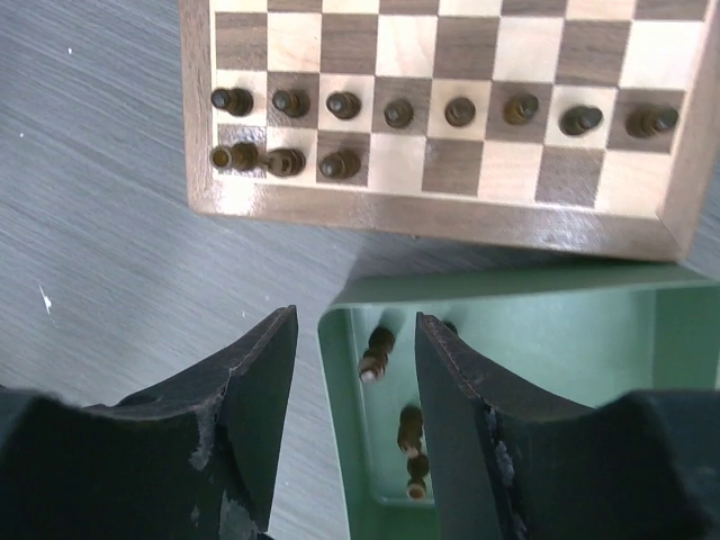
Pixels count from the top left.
Measured in 3D, the distance from point (406, 117) to point (433, 280) is 0.096 meters.
The range from the camera to point (406, 117) is 0.223 meters.
Looking through the camera, point (329, 126) is about 0.246 meters away.
In this image, the depth of point (433, 280) is roughly 0.265 meters.
From the lens, point (447, 289) is about 0.242 meters away.
The extra depth of point (655, 152) over point (37, 421) is 0.184 meters.
